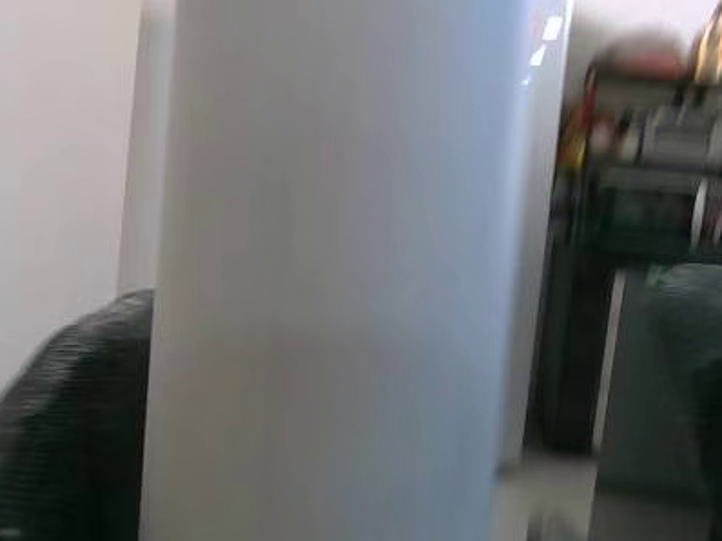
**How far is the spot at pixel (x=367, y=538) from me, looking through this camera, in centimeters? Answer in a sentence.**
Looking through the camera, the spot at pixel (x=367, y=538) is about 5.8 cm away.

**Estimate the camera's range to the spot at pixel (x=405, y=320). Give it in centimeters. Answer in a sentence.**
The image puts the spot at pixel (x=405, y=320) at a depth of 5.7 cm.

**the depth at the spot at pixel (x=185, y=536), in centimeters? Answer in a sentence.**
In camera coordinates, the spot at pixel (x=185, y=536) has a depth of 6.3 cm.

